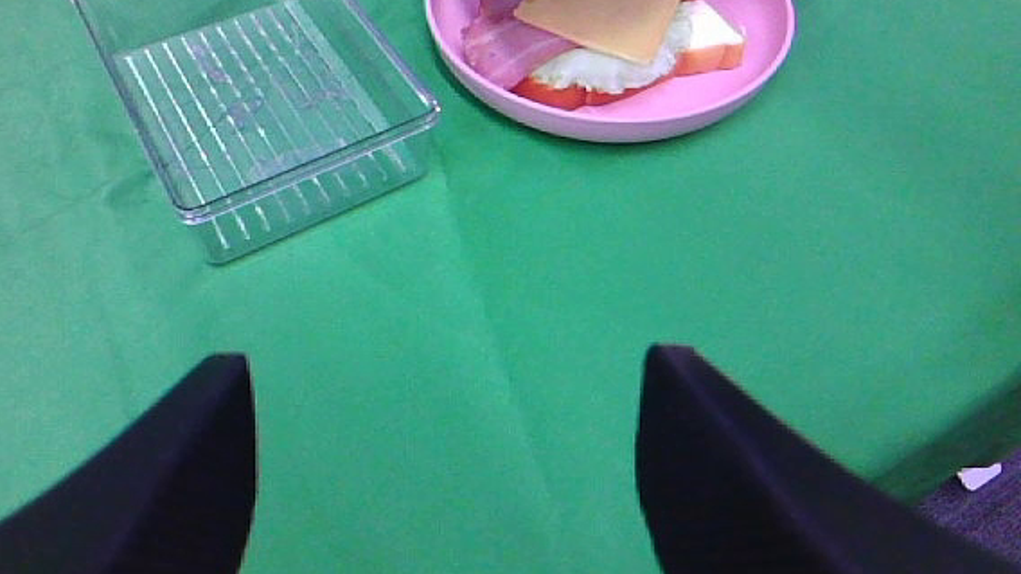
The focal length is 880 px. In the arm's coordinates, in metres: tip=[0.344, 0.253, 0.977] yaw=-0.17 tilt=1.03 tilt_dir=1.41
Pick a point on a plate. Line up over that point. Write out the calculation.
Plate: at (732, 83)
Going straight down, the gripper lands: below the image
Gap right in the image ≈ 0.166 m
Gap up in the image ≈ 0.300 m
Image right, in the arm's axes = (cos(yaw), sin(yaw)) = (cos(-0.17), sin(-0.17)) = (0.986, -0.169)
Image up, in the arm's axes = (-sin(yaw), cos(yaw)) = (0.169, 0.986)
Move = gap right × image right + gap up × image up = 0.166 × (0.986, -0.169) + 0.300 × (0.169, 0.986) = (0.214, 0.268) m
Goal = tip + move = (0.344, 0.253) + (0.214, 0.268) = (0.558, 0.521) m
Length of the move = √(0.214² + 0.268²) = 0.343 m
Lined up before the move (within 0.02 m)? 0.343 ≥ 0.02, so no
